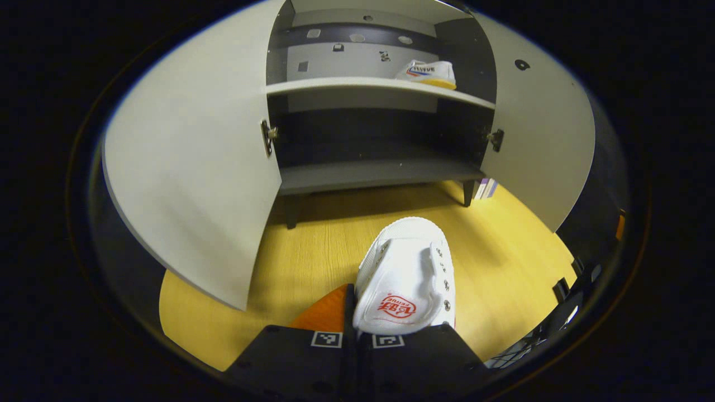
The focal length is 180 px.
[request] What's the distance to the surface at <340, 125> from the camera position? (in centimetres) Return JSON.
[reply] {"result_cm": 49.5}
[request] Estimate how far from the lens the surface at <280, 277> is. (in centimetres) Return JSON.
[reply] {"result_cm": 27.5}
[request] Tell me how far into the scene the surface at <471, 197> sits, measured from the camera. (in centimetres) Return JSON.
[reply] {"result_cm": 42.6}
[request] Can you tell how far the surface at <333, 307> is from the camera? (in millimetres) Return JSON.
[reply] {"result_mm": 99}
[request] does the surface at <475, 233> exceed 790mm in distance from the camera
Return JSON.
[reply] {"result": false}
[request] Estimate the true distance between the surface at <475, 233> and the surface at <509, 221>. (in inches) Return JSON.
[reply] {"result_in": 6.6}
